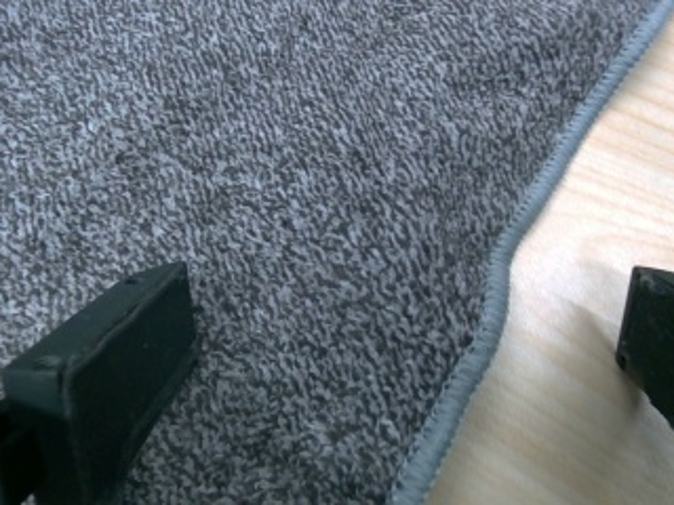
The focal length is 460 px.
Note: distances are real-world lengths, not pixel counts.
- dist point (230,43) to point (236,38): 2 millimeters
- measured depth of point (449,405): 88 millimeters
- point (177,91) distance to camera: 113 millimeters
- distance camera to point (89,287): 93 millimeters
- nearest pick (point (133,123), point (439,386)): point (439,386)
